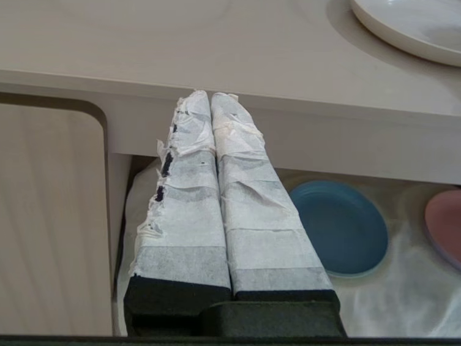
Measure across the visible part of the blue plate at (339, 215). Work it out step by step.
Actual size ~ 18.4 cm
Endpoints: (322, 180), (368, 271)
Apparent size = sqrt((368 - 322)**2 + (271 - 180)**2) = 102 px
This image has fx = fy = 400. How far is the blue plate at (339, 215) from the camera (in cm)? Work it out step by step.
Distance = focal length * actual size / apparent size = 400 * 18.4 / 102 = 72.2 cm
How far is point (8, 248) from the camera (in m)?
0.522
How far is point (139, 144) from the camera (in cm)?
40.6
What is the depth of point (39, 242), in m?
0.510
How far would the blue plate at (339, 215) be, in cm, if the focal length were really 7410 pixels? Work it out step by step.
Distance = focal length * actual size / apparent size = 7410 * 18.4 / 102 = 1336.7 cm
